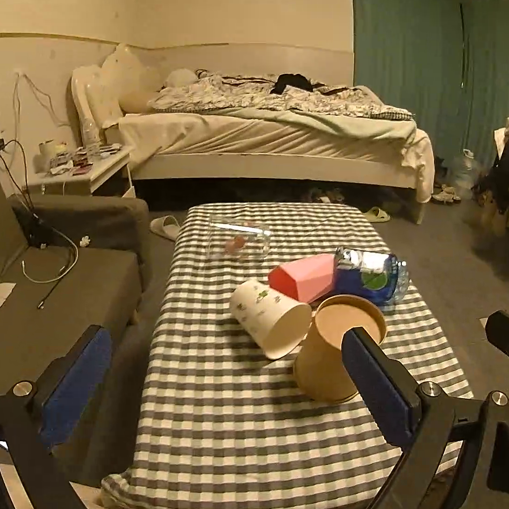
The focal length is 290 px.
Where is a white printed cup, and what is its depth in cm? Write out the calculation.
Pixel: (269, 315)
Edges: (248, 333), (290, 298)
Span in the image = sqrt((290 - 248)^2 + (333 - 298)^2) = 55 px
Actual span ≈ 6.0 cm
Depth = focal length * actual span / span in the image = 290 * 6.0 / 55 = 31.6 cm
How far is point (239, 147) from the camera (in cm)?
145.4
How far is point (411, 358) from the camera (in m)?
0.29
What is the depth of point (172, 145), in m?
1.47
